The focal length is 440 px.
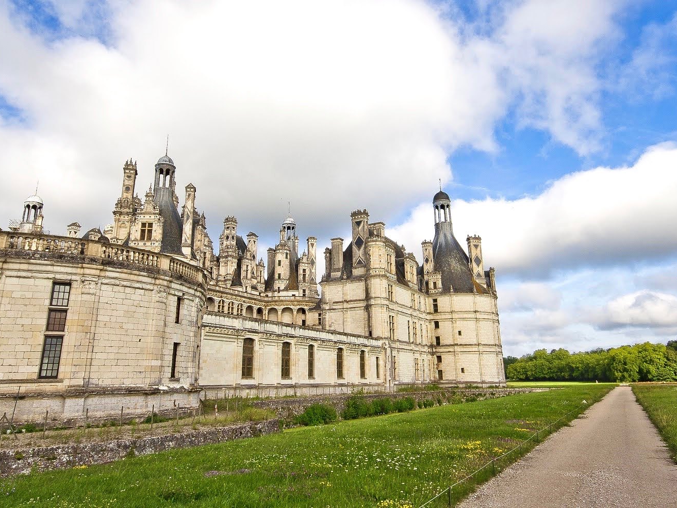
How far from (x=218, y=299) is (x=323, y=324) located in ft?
46.5

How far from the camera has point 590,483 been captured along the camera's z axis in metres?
10.8

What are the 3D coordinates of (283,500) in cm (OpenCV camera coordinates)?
(-109, 485, 866)

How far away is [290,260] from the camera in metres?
68.1

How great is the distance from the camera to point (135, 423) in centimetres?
1665

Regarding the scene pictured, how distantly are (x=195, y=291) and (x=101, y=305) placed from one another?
16.5ft

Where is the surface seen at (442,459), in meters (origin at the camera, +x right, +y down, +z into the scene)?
(2.90, 5.76, 12.47)

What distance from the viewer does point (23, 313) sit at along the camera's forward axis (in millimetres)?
15819

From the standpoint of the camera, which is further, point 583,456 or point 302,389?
point 302,389

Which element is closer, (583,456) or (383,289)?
(583,456)

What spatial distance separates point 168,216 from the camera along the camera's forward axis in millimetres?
46152

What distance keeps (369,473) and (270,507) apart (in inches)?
124

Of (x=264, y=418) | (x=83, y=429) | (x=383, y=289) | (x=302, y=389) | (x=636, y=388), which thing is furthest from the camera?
(x=636, y=388)

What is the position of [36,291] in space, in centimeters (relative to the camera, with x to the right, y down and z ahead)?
(-1127, 139, 1617)

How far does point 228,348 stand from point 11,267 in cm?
1621

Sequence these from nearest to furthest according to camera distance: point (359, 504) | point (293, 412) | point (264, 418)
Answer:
point (359, 504)
point (264, 418)
point (293, 412)

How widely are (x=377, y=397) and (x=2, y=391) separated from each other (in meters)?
23.8

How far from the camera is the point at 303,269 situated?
66927 millimetres

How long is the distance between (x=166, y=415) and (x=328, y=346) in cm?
2276

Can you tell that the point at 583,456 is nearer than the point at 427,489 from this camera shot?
No

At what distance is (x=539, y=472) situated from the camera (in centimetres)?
1180

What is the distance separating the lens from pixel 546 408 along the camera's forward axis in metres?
28.3

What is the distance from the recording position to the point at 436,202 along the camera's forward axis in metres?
71.2
